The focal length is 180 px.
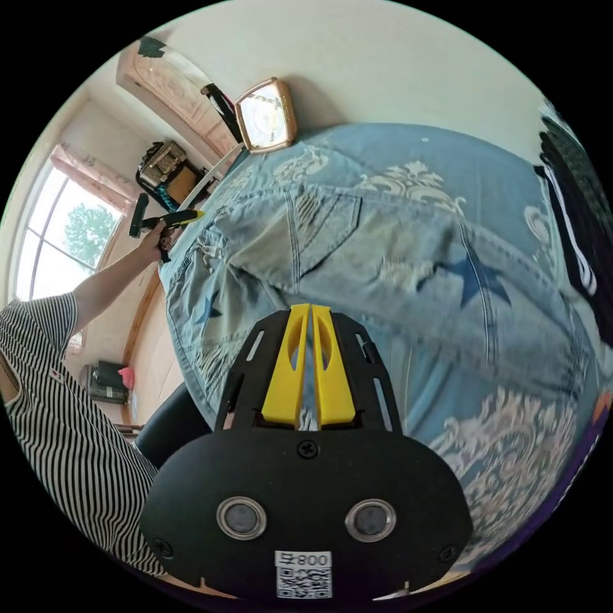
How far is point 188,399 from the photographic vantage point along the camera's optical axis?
1.211ft

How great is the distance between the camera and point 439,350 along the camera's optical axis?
207 millimetres

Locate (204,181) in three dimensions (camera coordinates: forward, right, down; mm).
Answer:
(777, -620, -759)

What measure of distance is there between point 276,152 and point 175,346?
938 millimetres

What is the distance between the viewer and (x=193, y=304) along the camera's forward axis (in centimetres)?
49.1

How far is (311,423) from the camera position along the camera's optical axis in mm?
235

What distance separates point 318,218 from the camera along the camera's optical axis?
15.27 inches

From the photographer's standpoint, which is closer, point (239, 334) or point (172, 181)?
point (239, 334)

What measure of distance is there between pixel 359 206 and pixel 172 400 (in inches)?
27.09

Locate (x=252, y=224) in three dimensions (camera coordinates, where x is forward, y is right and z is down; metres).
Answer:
(0.472, -0.167, -0.253)

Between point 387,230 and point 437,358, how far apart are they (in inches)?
9.50

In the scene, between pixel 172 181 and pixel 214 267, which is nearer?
pixel 214 267

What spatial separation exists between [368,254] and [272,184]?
492mm

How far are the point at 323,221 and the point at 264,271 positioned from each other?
174 mm

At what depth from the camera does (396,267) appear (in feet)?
0.909

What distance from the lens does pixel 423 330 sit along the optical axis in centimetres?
22.5

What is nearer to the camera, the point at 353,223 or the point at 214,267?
the point at 353,223

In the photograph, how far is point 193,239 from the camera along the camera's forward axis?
27.89 inches

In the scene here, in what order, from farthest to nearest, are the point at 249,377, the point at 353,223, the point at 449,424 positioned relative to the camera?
the point at 353,223
the point at 449,424
the point at 249,377

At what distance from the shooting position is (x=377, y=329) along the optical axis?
25.7cm

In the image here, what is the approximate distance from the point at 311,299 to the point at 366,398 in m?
0.258

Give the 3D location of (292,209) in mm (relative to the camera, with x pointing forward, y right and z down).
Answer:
(426, -45, -269)

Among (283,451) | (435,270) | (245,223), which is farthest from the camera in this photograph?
(245,223)
